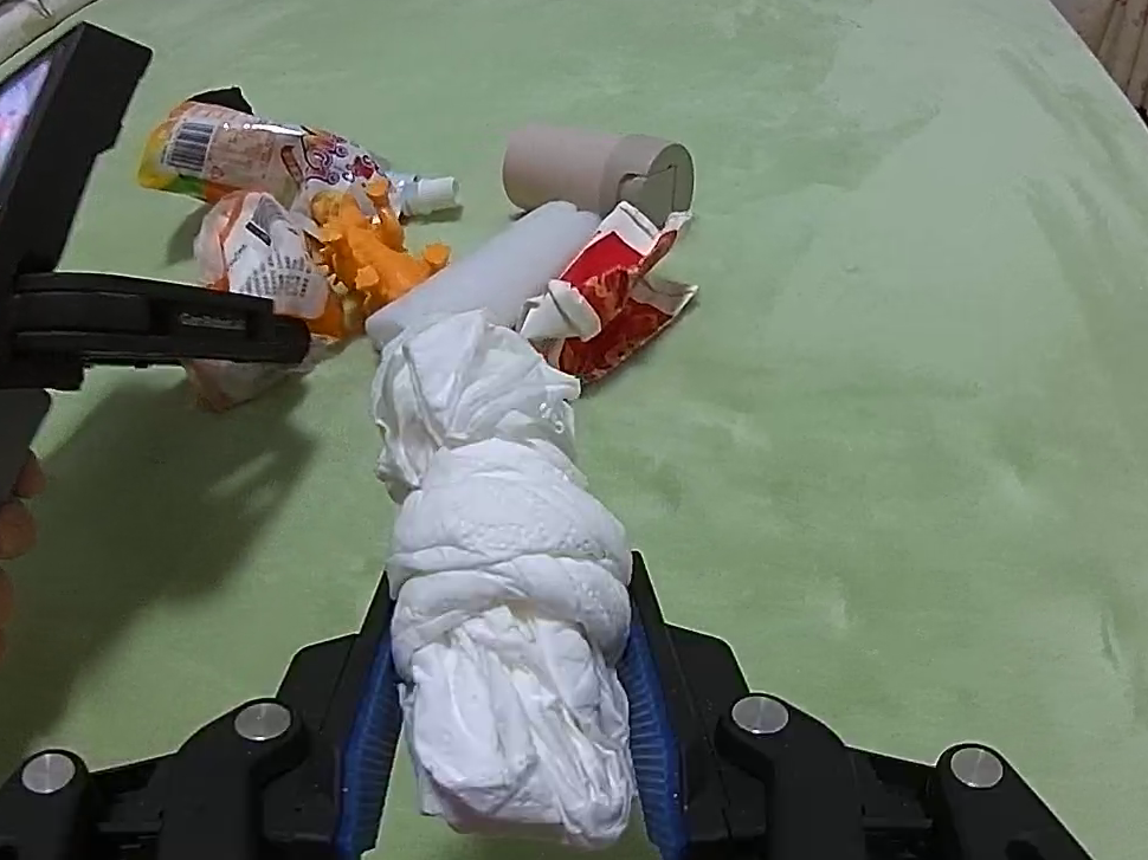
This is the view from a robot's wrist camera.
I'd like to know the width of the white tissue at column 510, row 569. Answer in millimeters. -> Approximately 35 mm.
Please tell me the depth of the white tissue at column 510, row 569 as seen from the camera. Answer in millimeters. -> Approximately 95 mm.
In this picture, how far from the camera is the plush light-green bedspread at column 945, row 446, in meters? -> Approximately 0.223 m.
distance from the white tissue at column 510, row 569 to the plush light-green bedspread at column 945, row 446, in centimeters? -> Approximately 19.7 cm.
